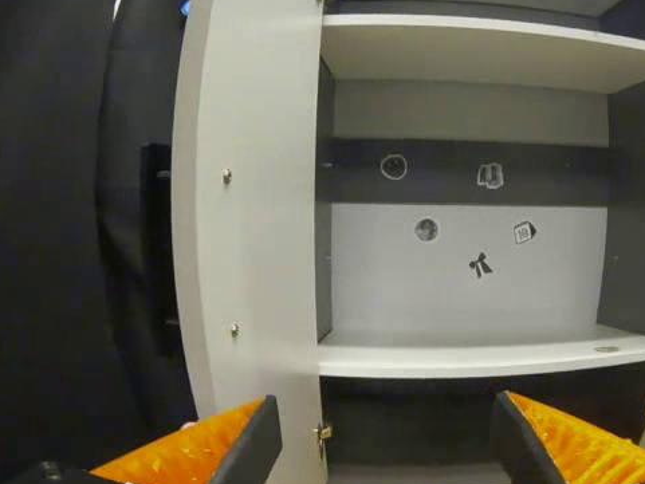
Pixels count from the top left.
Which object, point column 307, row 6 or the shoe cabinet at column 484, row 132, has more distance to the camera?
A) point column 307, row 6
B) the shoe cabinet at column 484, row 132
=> B)
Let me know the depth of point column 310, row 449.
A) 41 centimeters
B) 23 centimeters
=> A)
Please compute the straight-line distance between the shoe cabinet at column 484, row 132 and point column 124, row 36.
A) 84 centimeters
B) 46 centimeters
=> A)
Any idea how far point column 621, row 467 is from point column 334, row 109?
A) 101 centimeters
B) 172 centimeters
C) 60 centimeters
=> C)
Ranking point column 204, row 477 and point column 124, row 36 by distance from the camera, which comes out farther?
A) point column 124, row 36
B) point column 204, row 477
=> A)
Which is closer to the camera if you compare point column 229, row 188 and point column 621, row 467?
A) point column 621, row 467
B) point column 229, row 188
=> A)
